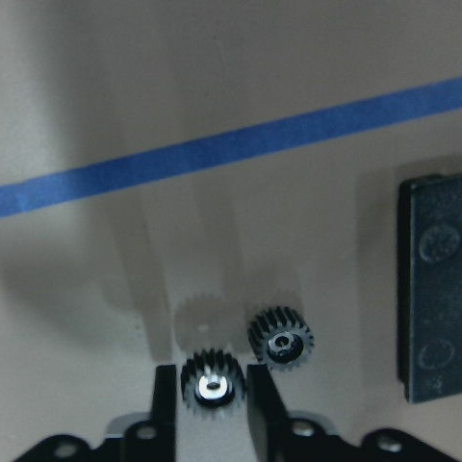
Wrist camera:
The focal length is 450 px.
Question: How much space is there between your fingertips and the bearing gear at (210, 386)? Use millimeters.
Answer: 2

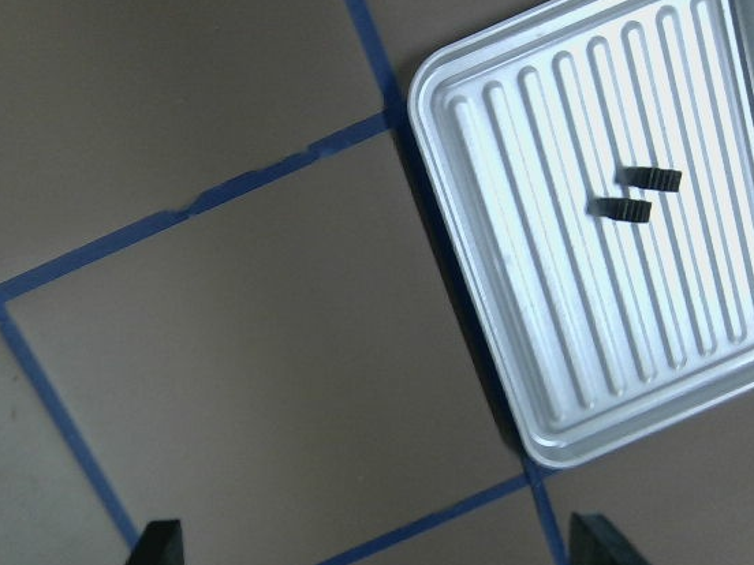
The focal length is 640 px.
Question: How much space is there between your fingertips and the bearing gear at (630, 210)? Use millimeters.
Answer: 280

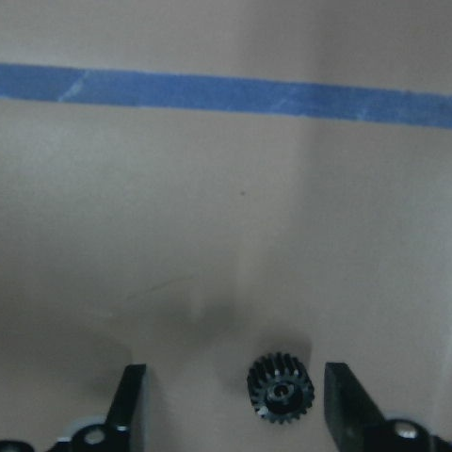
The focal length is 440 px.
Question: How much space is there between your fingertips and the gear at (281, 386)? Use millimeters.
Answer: 18

